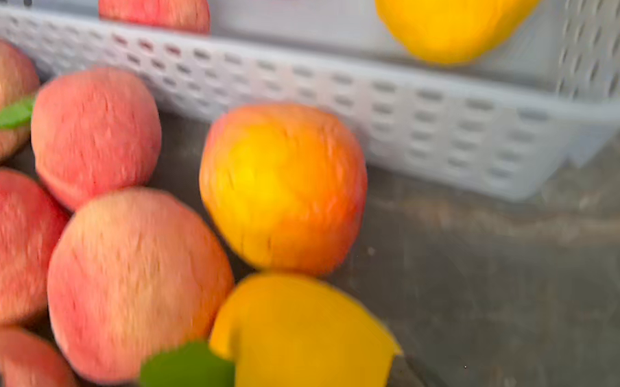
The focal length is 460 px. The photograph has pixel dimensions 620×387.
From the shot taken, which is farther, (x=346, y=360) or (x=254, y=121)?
(x=254, y=121)

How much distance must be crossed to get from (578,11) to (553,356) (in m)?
0.128

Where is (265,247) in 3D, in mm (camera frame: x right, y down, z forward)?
(-18, 18, 175)

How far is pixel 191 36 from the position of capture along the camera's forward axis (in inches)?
6.79

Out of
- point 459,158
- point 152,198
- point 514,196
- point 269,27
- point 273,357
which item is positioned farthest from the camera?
point 269,27

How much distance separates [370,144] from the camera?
211 mm

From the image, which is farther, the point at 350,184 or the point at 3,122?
the point at 3,122

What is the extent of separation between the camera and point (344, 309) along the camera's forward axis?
15.9 centimetres

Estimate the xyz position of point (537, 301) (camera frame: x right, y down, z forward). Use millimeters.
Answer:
(83, 36, 214)

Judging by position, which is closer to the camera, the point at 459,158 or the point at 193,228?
the point at 193,228

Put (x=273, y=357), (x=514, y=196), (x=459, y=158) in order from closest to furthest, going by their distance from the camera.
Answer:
1. (x=273, y=357)
2. (x=459, y=158)
3. (x=514, y=196)

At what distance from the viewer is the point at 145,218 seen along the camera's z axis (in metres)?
0.166

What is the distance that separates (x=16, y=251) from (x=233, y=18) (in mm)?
178

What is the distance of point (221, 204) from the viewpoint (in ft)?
0.589

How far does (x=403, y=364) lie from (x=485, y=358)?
0.116 metres

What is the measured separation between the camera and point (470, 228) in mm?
225

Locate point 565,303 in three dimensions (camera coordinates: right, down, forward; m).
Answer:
(0.092, 0.036, 0.213)

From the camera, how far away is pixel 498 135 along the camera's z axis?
0.174m

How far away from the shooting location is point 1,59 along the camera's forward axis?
210 millimetres

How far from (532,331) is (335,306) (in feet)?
0.296

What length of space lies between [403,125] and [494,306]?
0.078 m

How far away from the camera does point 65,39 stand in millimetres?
203

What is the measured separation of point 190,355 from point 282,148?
7.2 centimetres
